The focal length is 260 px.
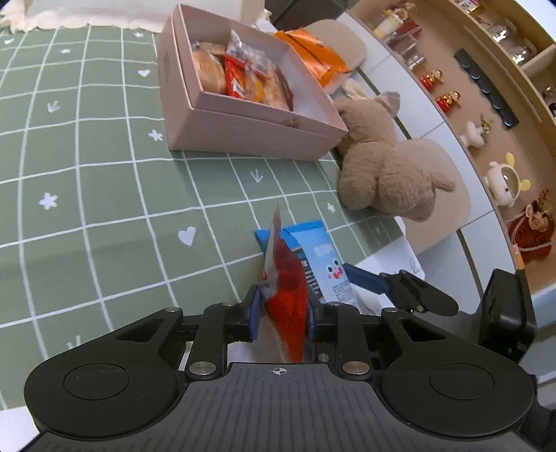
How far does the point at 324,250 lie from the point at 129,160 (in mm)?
199

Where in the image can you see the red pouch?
[287, 299]

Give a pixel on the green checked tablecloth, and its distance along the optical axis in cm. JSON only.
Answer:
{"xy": [87, 181], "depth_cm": 15.1}

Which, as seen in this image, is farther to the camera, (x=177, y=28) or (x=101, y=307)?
(x=177, y=28)

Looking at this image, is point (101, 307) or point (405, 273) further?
point (405, 273)

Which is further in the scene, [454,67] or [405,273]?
[454,67]

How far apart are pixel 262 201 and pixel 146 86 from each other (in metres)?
0.18

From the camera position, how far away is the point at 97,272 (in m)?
0.14

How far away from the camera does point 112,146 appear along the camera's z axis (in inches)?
6.85

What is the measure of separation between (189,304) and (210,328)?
0.319 feet

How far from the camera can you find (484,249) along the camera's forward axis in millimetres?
842

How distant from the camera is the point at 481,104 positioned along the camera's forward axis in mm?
905

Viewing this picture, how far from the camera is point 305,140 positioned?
282 mm

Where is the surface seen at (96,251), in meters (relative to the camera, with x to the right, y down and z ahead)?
(-0.120, 0.014, 0.140)

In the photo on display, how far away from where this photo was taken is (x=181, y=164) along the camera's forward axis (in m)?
0.21

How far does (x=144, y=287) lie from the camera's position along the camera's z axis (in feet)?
0.50

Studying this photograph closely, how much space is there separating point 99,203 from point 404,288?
0.27 m

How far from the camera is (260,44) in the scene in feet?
1.05

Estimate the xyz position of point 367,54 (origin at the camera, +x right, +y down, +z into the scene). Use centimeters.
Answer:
(44.6, -87.7, 102.9)
